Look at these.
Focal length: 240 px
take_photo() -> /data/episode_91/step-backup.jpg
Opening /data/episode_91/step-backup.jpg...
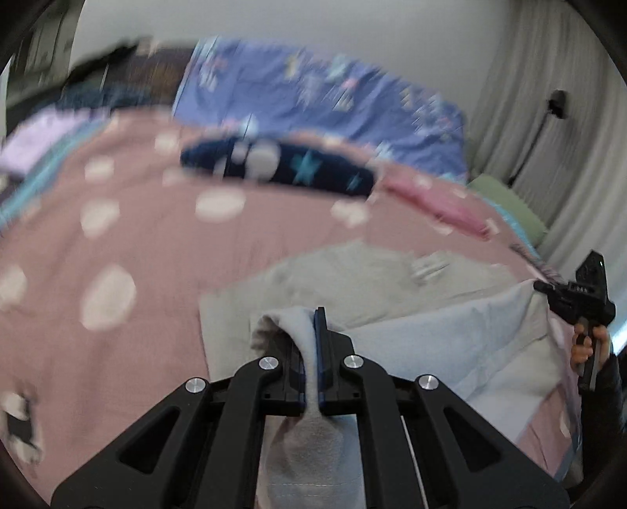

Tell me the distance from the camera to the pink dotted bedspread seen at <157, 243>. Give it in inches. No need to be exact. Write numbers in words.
Nine inches
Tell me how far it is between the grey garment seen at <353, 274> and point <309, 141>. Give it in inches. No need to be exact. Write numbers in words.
Twenty inches
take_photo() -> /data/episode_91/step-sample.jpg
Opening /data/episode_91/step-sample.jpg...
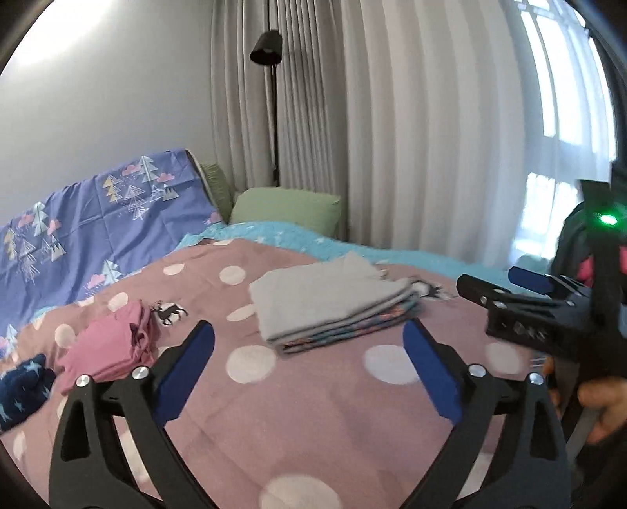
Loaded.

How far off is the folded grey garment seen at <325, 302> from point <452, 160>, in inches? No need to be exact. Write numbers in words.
Twenty-seven inches
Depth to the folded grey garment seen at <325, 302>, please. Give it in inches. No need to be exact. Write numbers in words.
Thirteen inches
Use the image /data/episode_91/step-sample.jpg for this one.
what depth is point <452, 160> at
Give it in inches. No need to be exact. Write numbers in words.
Twenty-six inches
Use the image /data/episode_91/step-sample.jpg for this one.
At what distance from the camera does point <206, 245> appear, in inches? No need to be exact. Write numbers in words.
Twenty-seven inches
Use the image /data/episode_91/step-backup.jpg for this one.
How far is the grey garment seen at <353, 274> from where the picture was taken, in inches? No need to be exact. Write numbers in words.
Ten inches
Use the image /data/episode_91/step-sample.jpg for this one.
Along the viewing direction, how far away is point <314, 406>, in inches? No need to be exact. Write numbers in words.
Eight inches
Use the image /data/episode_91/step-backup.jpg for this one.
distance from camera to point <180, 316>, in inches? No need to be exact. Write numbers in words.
Seven inches
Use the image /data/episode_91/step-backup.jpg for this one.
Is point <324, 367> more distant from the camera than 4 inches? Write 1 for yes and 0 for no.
0
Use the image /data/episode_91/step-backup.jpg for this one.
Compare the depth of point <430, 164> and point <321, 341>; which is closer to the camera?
Point <321, 341>
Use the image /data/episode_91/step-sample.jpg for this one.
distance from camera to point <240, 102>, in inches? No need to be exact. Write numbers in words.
Forty-two inches
